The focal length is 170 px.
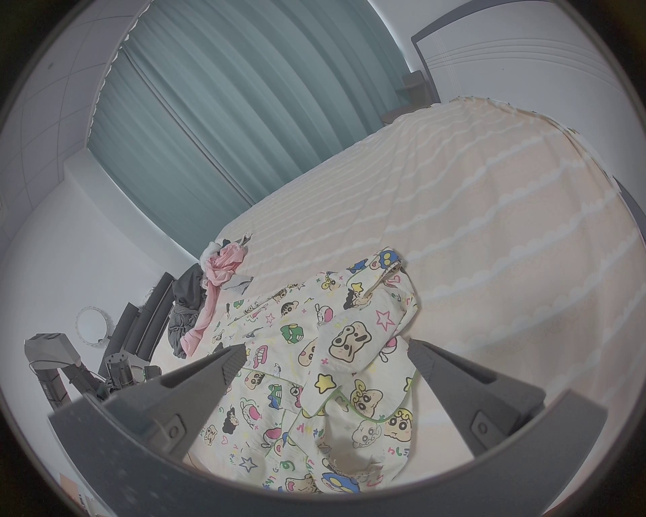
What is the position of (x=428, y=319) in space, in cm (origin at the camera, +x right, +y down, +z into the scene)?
(14.0, 8.0, 20.1)

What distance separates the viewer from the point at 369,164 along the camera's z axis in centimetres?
59.5

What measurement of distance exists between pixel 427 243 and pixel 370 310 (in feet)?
0.507

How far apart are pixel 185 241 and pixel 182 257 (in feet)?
0.882

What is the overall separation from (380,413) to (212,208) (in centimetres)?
215.1

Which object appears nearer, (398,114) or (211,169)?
(398,114)

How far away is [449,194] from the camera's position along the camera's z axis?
0.864 feet

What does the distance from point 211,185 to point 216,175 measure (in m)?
0.149

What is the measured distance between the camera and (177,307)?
591mm

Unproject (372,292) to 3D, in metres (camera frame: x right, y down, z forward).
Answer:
(0.078, 0.054, 0.266)

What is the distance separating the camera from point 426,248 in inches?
10.24

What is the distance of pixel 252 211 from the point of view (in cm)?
120.9

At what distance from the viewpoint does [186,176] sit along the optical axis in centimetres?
140.8

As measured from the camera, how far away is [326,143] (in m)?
1.208

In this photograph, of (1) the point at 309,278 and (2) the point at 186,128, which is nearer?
(1) the point at 309,278

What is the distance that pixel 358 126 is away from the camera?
1094 mm

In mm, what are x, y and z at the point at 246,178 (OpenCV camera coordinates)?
(-707, -742, 1444)

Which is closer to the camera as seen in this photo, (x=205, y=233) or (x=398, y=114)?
(x=398, y=114)

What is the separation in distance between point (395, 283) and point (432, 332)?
87 millimetres

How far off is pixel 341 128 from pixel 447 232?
1.279m

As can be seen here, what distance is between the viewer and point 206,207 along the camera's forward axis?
1695mm

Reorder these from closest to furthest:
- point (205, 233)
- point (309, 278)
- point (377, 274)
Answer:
point (377, 274) → point (309, 278) → point (205, 233)

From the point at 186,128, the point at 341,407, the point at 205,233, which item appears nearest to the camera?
the point at 341,407
